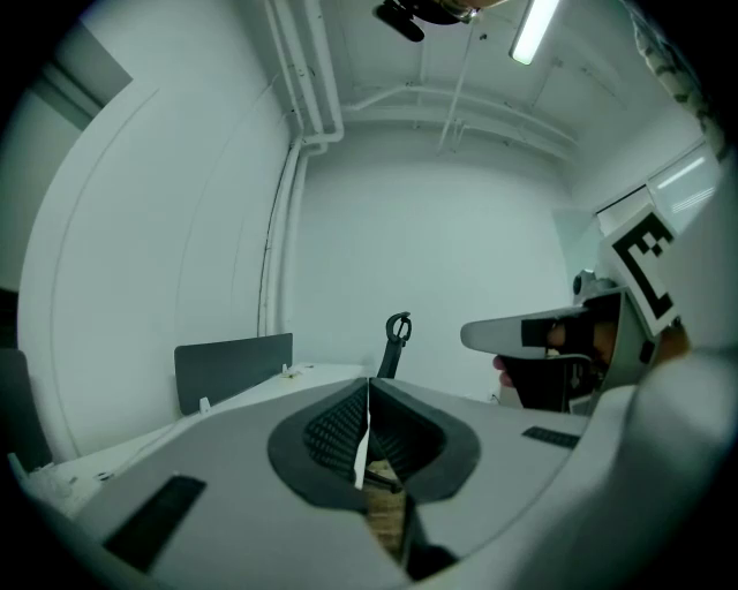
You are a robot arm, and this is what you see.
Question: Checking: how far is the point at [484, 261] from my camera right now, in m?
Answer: 1.432 metres.

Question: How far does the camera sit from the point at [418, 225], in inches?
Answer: 58.4 inches.

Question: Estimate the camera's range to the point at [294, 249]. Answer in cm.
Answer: 130.9 centimetres.

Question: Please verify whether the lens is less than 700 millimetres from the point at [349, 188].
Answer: No.

